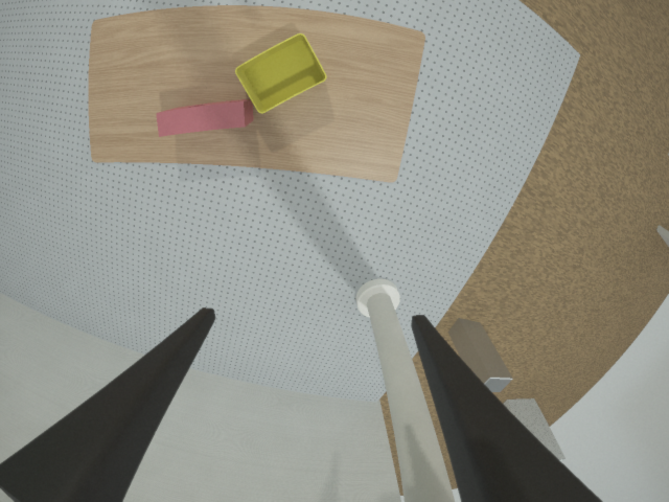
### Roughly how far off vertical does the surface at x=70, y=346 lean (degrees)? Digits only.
0

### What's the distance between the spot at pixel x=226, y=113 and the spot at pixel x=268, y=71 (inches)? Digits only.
4.1

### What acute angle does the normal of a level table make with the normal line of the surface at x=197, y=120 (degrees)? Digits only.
0

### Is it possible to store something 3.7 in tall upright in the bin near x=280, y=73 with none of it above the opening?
no

